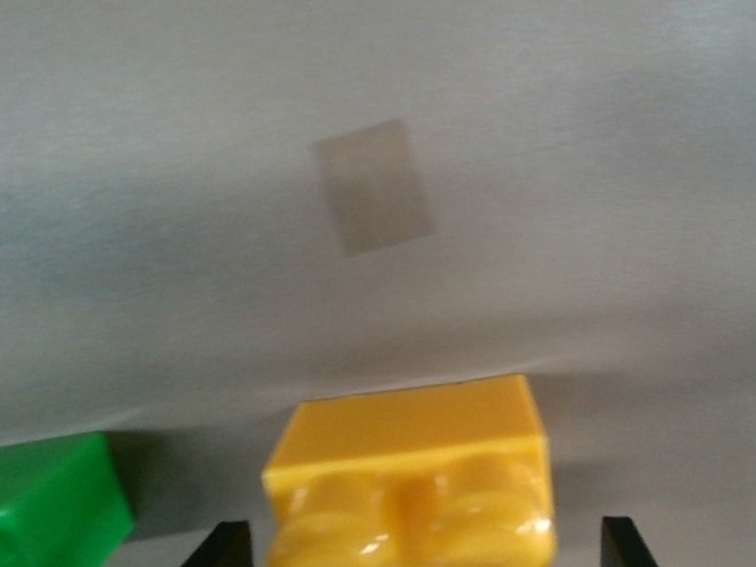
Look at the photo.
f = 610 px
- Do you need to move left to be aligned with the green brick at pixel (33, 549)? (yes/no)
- Yes.
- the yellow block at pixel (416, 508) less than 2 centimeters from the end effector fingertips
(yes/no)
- No.
